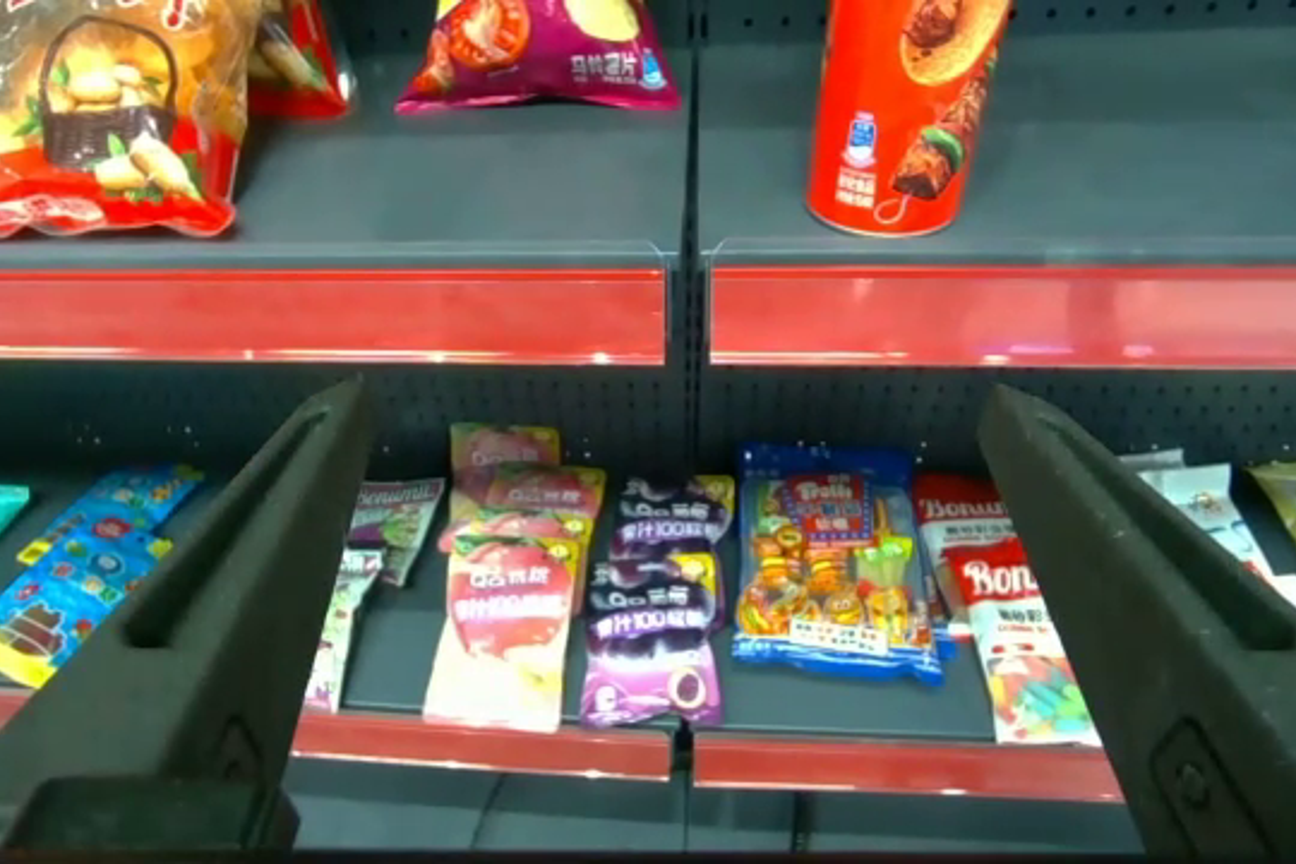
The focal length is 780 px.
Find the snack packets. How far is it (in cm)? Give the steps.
Pixel: (649, 601)
Opposite edges: (587, 598), (724, 605)
Size in pixels = sqrt((724 - 587)^2 + (605 - 598)^2) = 137 px
Real size: about 11.8 cm
Depth = focal length * real size / size in pixels = 780 * 11.8 / 137 = 67.2 cm
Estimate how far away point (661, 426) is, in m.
0.779
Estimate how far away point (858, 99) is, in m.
0.302
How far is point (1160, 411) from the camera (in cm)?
73.2
